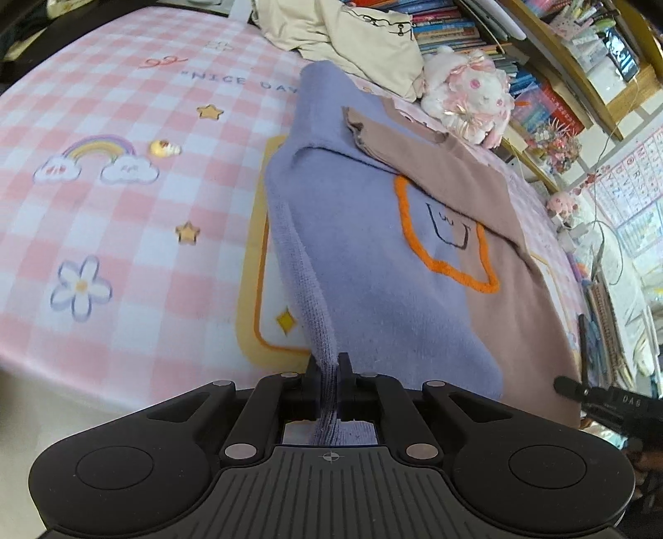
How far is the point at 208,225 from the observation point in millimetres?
189

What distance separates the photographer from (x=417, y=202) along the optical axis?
0.973 feet

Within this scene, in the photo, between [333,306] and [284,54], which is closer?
[333,306]

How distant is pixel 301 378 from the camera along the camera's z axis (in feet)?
0.35

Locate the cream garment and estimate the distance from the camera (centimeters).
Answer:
(356, 37), 40.8 centimeters

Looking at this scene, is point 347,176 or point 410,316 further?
point 347,176

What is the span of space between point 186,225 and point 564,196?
2.871ft

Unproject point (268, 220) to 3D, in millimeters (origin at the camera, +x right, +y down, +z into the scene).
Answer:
(-46, -47, 214)

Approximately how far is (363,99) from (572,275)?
1.917ft

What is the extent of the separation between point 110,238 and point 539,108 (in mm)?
868

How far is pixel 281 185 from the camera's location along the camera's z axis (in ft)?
0.73

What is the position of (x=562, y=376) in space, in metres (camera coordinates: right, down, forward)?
(0.229, 0.090, 0.237)

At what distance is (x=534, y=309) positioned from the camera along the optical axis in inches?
11.80

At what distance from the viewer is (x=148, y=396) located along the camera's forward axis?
0.13 m

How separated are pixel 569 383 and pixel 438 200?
241mm

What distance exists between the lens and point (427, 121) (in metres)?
0.48

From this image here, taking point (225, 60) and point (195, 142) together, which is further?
point (225, 60)

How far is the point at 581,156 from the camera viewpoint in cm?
61.6
